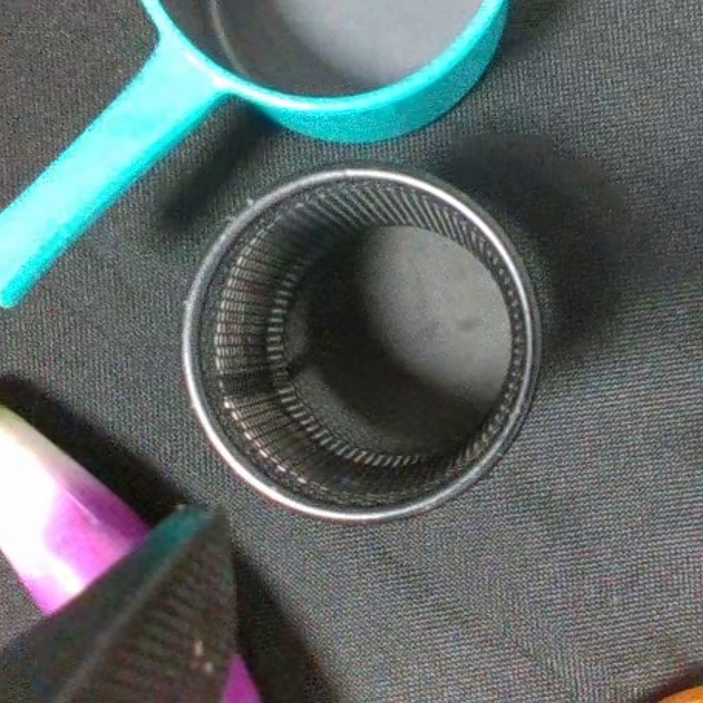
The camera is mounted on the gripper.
The cup at (x=362, y=343) lies at roughly 31.6 cm from the camera.
From the image, the width of the cup at (x=362, y=343) is estimated at 8.9 cm.
